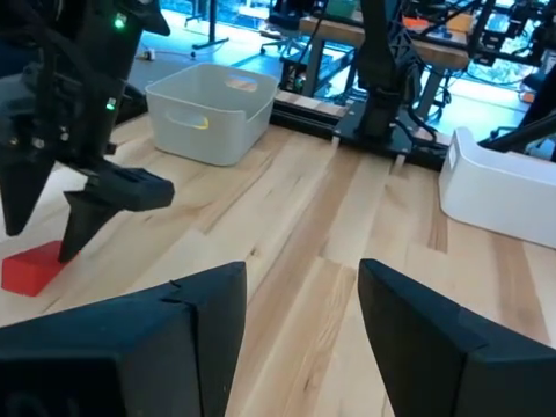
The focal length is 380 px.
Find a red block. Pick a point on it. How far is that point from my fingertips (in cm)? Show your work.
Where the fingertips would meet: at (302, 277), depth ≈ 11.0 cm
Red block: at (31, 270), depth ≈ 29.9 cm
Ahead = object depth − fingertip depth = 29.9 − 11.0 = 18.9 cm
Right of the fingertips ≈ -20.0 cm
Down from the fingertips ≈ 2.8 cm
Straight-line distance = √(ahead² + right² + down²) = √(18.9² + (-20.0)² + 2.8²) = 27.7 cm
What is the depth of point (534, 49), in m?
1.589
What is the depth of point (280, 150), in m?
0.577
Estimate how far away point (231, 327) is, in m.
0.082
